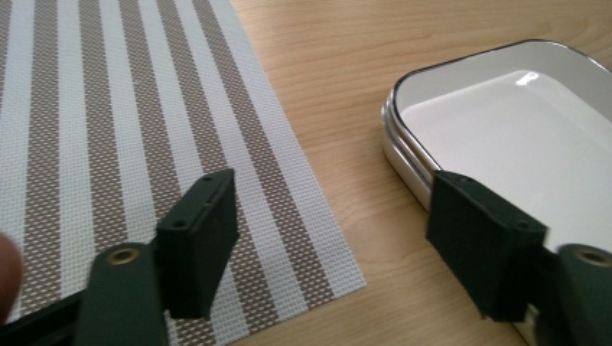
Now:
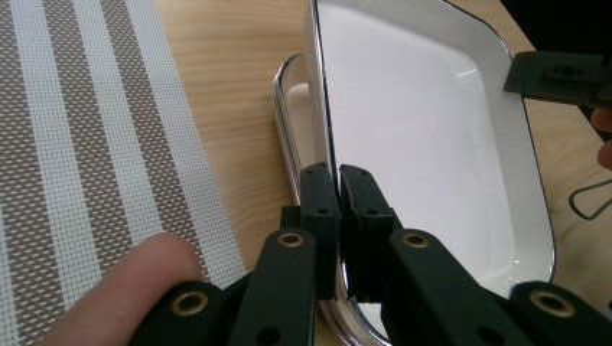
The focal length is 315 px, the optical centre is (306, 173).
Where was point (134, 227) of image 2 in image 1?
[253, 225]
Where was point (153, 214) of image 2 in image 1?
[268, 214]
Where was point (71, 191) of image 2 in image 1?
hidden
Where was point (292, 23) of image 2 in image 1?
[370, 37]
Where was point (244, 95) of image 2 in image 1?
[335, 105]
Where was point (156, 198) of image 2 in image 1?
[269, 200]
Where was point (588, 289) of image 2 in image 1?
out of view
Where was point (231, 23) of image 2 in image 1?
[315, 47]
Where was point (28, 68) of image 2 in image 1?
[165, 107]
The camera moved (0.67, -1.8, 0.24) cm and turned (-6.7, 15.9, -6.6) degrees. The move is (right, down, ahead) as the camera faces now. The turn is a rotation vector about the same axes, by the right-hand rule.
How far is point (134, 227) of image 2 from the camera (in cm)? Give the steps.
Match in image 1: (253, 225)
Lens distortion: small
Corrected for the turn = (253, 225) rotated by (6.7, -15.9, 6.6) degrees = (153, 178)
Parallax in y = 178 - 227 = -49 px
Pixels from centre = 178 - 173 = 5 px
Depth = (focal length * move down - pixels from centre * move ahead) / parallax = (315 * (-1.8) - 5 * 0.24) / (-49) = (-567 - 1.2) / (-49) = -568.2 / (-49) = 11.6 cm
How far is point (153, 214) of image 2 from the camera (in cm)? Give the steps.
Match in image 1: (268, 214)
Lens distortion: small
Corrected for the turn = (268, 214) rotated by (6.7, -15.9, 6.6) degrees = (172, 168)
Parallax in y = 168 - 214 = -46 px
Pixels from centre = 168 - 173 = -5 px
Depth = (focal length * move down - pixels from centre * move ahead) / parallax = (315 * (-1.8) - (-5) * 0.24) / (-46) = (-567 - (-1.2)) / (-46) = -565.8 / (-46) = 12.3 cm
